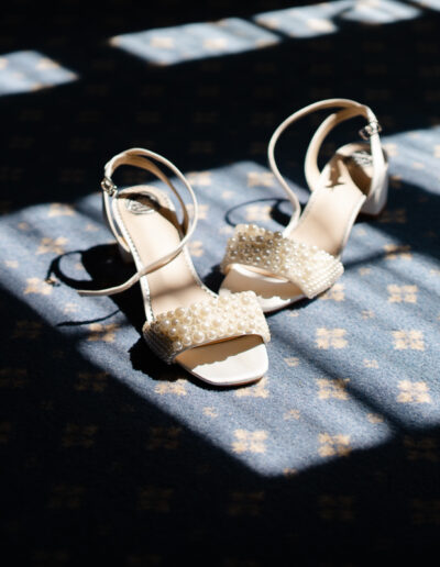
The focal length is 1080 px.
the pearl beading detail at pixel (206, 324) camera depth (inches): 31.2
the shoe insole at pixel (180, 287) z distance from camera (inches): 33.9
the white high heel sandal at pixel (177, 282) distance to camera (inches): 34.0
the thin ankle strap at pixel (112, 191) depth from viewpoint (inches): 35.5
larger camera distance the surface at (224, 119) or the surface at (113, 331): surface at (224, 119)
depth to the surface at (226, 379) (inches): 31.0
